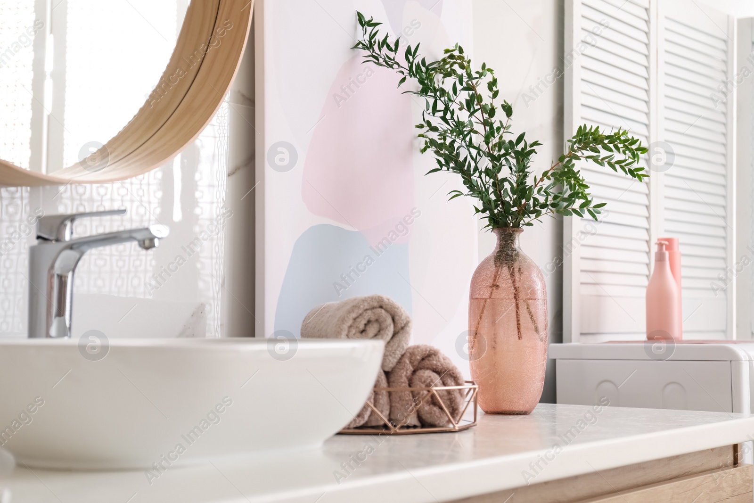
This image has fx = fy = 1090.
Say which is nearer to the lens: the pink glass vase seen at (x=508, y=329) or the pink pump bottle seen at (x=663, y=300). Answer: The pink glass vase is closer to the camera.
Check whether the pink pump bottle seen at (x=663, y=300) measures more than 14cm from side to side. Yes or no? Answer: No
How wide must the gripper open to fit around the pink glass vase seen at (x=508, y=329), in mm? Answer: Somewhere near 120mm.
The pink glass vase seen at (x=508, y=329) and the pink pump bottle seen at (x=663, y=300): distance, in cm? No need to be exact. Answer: Looks like 67cm.
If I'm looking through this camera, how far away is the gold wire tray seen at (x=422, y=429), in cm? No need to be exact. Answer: 145cm, roughly.
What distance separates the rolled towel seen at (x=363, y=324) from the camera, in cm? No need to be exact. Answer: 144cm, roughly.
